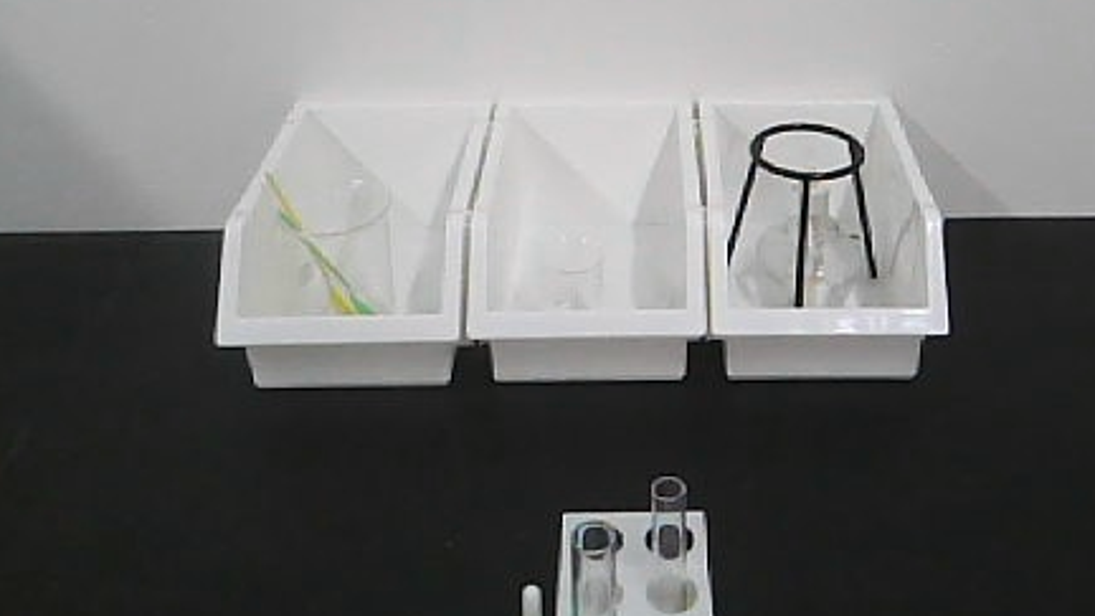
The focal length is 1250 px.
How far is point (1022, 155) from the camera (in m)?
1.018
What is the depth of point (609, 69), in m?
0.985
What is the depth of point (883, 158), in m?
0.975
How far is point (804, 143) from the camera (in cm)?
99.3
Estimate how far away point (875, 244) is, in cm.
95.9
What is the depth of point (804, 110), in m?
0.985
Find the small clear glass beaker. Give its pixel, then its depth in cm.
(563, 290), 92.8 cm
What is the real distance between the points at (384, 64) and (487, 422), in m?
0.302
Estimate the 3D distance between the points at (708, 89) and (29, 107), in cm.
53.7
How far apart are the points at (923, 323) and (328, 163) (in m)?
0.480
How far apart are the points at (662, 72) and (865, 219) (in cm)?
19.9
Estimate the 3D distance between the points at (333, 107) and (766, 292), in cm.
36.5
